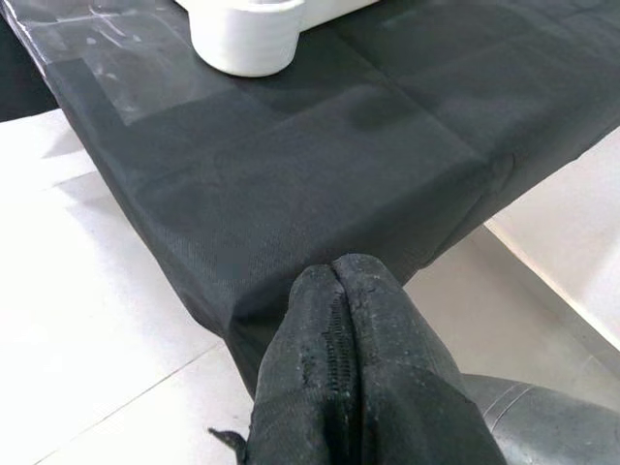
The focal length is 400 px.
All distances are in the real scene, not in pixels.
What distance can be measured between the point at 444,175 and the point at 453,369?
0.22 metres

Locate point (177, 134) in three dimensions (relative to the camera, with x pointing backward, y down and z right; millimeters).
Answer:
(-246, -59, -86)

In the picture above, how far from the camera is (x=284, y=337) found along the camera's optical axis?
2.73 inches

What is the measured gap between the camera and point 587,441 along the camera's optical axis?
0.848 feet

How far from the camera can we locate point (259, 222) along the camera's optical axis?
218mm

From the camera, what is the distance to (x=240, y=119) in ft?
0.84

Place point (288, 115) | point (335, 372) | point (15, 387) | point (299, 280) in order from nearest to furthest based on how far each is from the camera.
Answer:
point (335, 372)
point (299, 280)
point (288, 115)
point (15, 387)

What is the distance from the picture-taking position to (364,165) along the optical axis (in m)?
0.26

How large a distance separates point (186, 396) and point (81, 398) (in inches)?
8.29

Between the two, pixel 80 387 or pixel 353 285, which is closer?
pixel 353 285

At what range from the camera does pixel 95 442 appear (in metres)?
0.77

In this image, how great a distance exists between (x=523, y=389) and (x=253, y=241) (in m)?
0.27

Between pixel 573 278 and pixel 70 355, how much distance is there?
132.7 centimetres

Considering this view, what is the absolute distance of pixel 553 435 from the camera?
0.27 meters

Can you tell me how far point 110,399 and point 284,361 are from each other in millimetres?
938

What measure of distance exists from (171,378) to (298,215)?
81.2 cm

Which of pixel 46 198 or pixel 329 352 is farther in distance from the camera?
pixel 46 198

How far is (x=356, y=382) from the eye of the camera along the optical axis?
0.06 metres

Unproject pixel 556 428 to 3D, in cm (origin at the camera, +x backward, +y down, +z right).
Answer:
(-27.4, 14.2, 17.2)

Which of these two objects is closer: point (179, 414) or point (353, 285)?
point (353, 285)

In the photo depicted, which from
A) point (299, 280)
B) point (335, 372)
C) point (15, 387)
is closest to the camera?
point (335, 372)

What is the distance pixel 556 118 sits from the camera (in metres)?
0.32

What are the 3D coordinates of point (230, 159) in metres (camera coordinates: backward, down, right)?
(-0.240, -0.042, -0.051)
